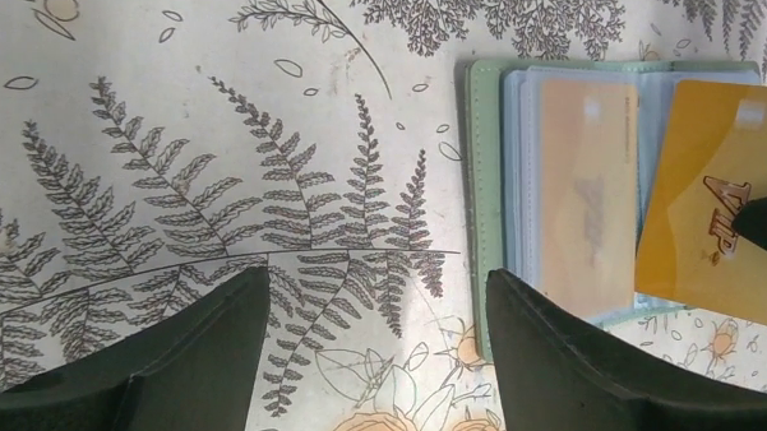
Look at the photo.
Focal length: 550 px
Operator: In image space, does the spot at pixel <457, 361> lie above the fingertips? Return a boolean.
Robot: False
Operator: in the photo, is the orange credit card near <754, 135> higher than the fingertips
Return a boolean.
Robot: True
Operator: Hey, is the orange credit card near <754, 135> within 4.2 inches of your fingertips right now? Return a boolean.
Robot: False
